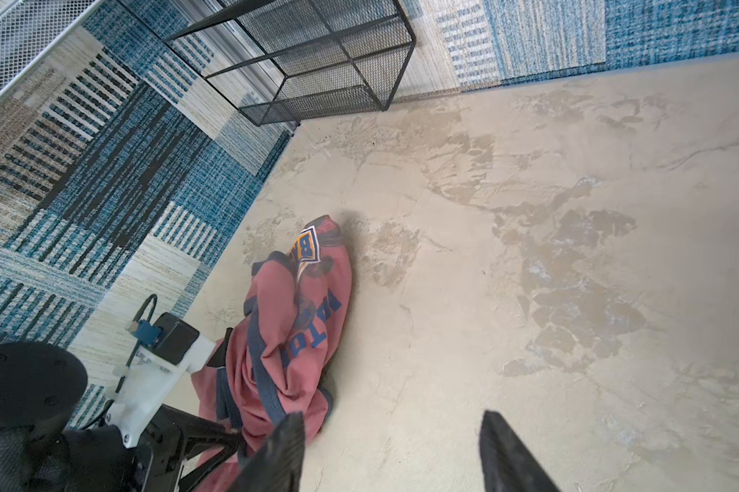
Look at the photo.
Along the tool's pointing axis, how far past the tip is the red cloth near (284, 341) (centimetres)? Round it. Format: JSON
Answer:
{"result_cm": 20}
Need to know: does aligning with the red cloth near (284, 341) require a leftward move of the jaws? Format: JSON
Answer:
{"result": true}
